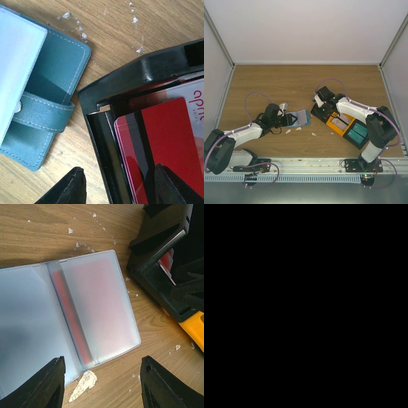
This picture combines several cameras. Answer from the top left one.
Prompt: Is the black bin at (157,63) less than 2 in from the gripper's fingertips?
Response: No

